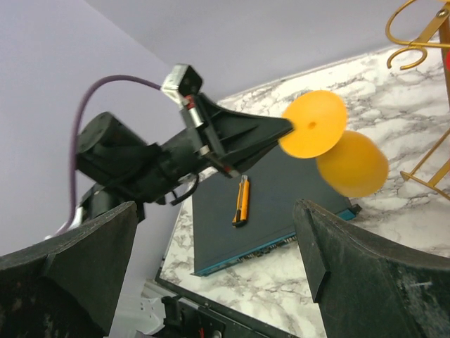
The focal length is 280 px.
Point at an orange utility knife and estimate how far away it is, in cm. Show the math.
Pixel: (240, 221)
Opposite edges: (238, 227), (247, 177)
Size in the image = sqrt((247 - 238)^2 + (227 - 177)^2) = 51 px
Real size ≈ 13.8 cm
Distance from the camera = focal length * real size / size in the image = 280 * 13.8 / 51 = 75.8 cm
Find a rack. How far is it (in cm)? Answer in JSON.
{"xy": [413, 45], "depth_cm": 27.8}
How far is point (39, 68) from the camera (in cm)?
74.1
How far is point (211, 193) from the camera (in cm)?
84.8
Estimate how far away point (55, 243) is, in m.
0.09
